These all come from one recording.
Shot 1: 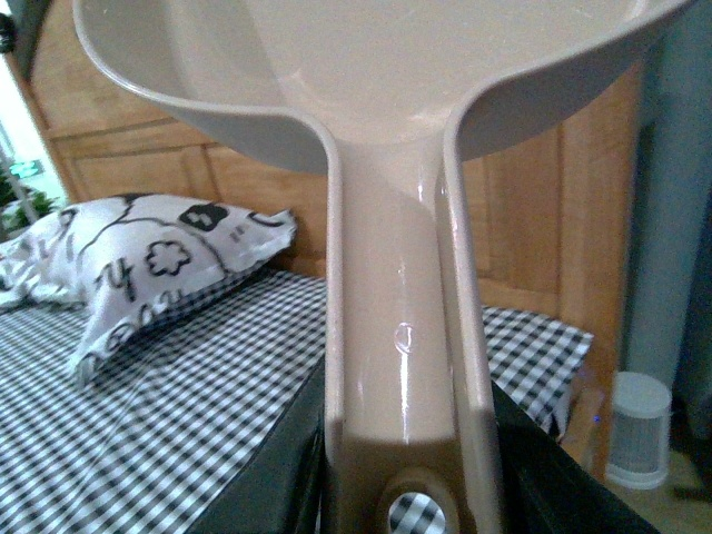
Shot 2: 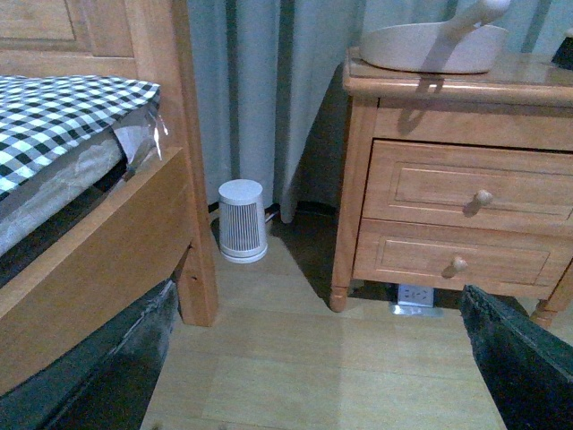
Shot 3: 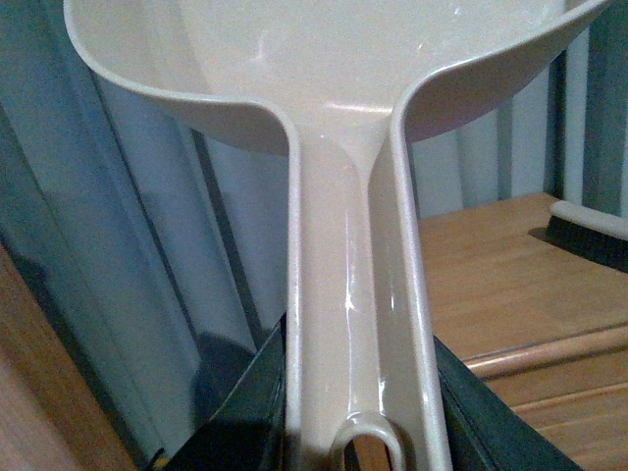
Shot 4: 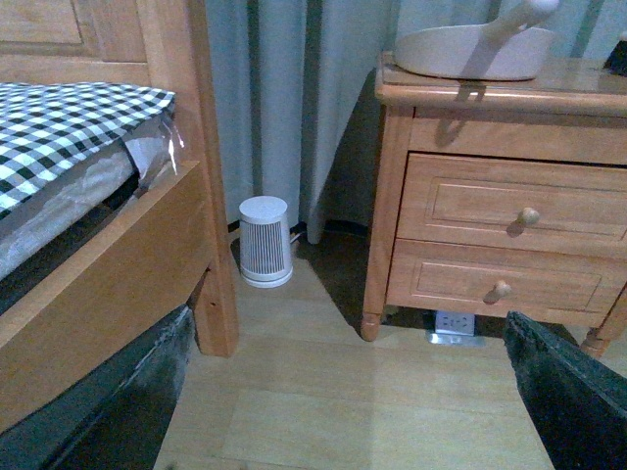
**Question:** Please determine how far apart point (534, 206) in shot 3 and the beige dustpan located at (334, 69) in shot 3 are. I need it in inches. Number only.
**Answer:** 27.3

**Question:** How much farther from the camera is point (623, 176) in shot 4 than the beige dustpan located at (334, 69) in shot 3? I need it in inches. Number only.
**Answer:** 13.8

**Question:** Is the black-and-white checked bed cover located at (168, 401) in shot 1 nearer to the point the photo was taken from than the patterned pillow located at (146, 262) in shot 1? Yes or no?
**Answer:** yes

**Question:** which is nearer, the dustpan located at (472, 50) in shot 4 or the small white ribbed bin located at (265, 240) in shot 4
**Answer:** dustpan

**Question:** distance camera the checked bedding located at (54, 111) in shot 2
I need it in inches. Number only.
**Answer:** 13.0

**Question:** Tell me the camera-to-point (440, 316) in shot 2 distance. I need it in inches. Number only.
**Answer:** 30.2

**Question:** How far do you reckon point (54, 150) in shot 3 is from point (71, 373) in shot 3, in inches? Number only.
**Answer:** 17.3

